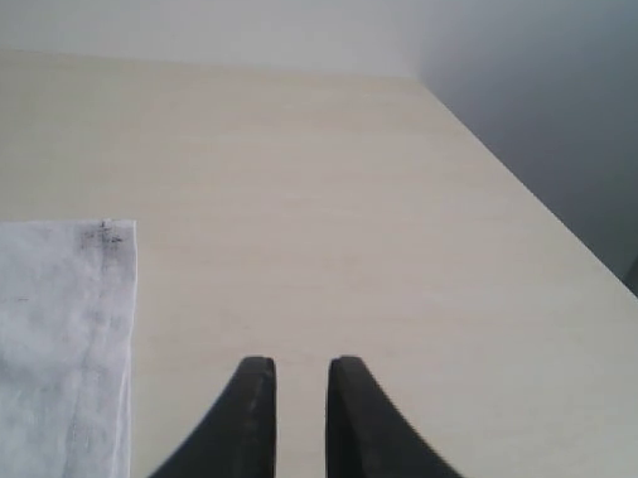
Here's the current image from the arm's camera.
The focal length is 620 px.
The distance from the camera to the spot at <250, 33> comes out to 659 millimeters.
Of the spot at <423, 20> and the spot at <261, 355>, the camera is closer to the spot at <261, 355>.
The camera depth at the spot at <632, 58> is 792 millimeters.
